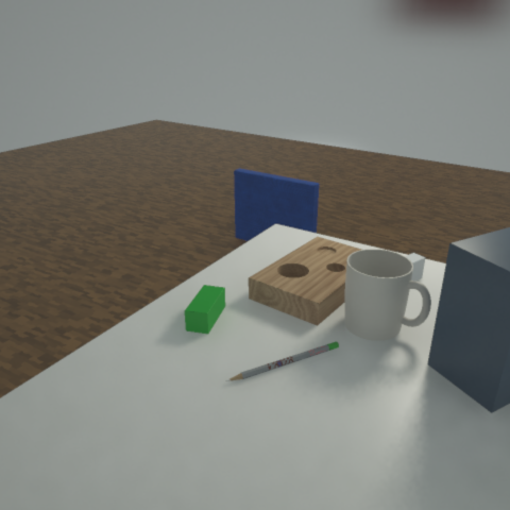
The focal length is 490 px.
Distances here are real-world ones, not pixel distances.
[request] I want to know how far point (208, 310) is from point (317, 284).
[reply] 6in.
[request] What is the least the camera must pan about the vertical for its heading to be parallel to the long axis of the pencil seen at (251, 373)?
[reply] 64 degrees.
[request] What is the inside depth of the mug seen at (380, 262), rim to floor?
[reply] 3in.
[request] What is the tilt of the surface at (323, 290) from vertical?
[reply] 89 degrees.
